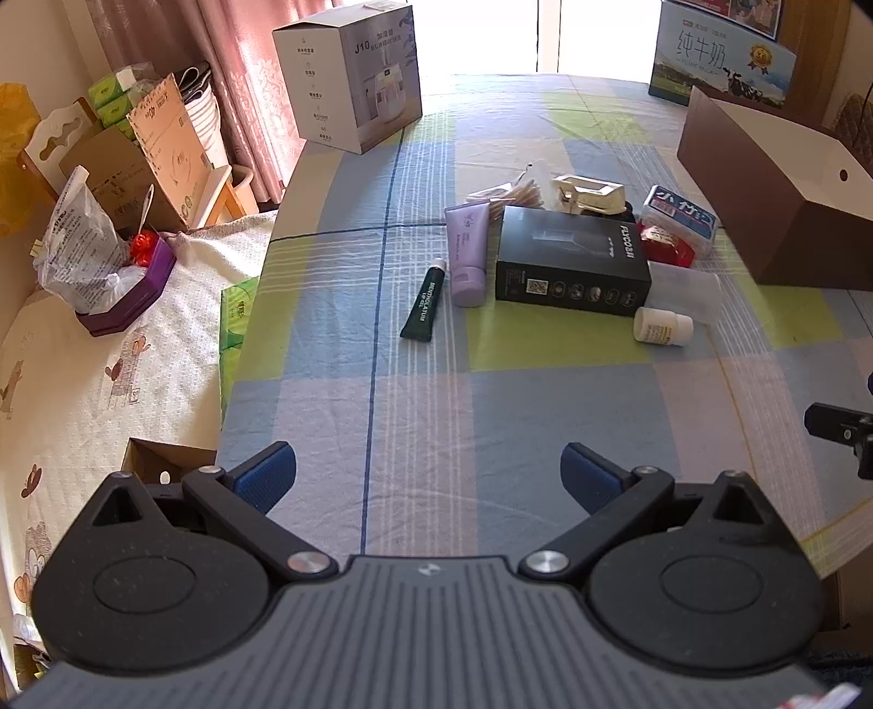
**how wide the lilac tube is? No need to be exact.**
Around 3 cm, I'd say.

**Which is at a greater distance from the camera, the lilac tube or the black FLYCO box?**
The lilac tube, I'd say.

